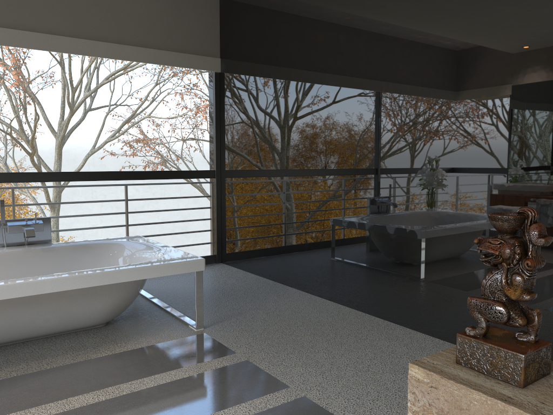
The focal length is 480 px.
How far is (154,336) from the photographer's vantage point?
10.6 feet

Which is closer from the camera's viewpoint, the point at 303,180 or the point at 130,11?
the point at 303,180

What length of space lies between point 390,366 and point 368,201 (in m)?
1.30

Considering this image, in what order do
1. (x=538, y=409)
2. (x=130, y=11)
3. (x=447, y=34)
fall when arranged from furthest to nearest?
(x=130, y=11)
(x=447, y=34)
(x=538, y=409)

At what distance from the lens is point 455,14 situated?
9.72ft

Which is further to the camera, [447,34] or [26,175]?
[26,175]

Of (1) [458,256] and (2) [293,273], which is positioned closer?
(1) [458,256]

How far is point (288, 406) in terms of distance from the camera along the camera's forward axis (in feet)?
7.56

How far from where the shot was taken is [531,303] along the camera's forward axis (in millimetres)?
2670

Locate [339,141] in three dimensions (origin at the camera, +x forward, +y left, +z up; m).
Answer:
(3.87, -0.51, 0.50)

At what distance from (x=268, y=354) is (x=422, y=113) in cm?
186

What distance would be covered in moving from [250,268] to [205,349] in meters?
2.09

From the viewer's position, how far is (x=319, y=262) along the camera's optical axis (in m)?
4.15

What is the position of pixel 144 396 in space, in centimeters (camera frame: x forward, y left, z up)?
(241, 66, -97)

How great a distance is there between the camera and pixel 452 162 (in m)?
3.03

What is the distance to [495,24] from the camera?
2.76 m

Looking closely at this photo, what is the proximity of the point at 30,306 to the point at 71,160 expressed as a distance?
140 inches

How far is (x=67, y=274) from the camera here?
9.41 feet

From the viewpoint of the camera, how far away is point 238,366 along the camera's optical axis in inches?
108

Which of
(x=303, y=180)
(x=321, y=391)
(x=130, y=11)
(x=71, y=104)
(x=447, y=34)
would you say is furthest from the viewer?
(x=71, y=104)

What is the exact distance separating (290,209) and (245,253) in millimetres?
963

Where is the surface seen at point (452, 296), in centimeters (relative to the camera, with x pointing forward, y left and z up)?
(308, -113, -60)

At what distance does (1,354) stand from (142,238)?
1525 millimetres
